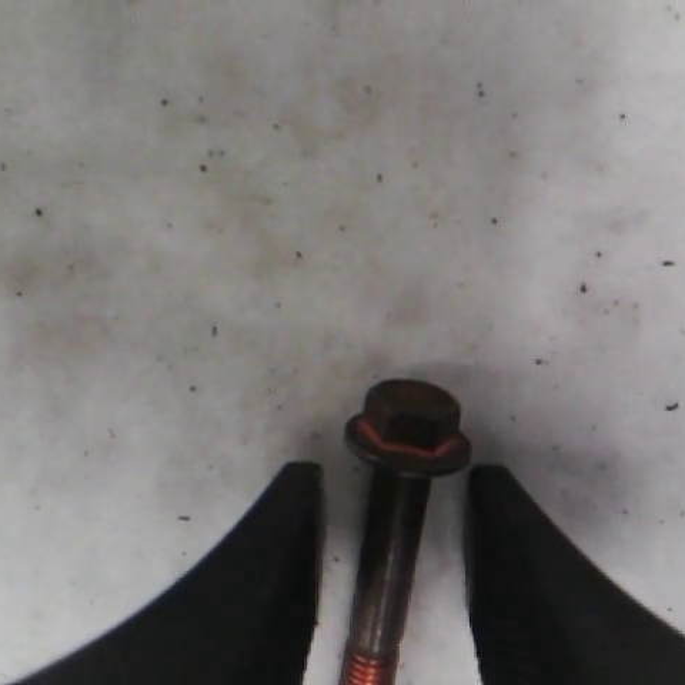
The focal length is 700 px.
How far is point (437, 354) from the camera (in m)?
0.124
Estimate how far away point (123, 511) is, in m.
0.135
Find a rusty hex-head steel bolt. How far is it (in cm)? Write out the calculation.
Position in the image: (394, 558)
Opposite edges: (403, 634), (409, 380)
Span in the image = √((409 - 403)² + (634 - 380)²) = 254 px
Actual span ≈ 4.5 cm
Depth = focal length · actual span / span in the image = 700 · 4.5 / 254 = 12.4 cm
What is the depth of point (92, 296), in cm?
12.7
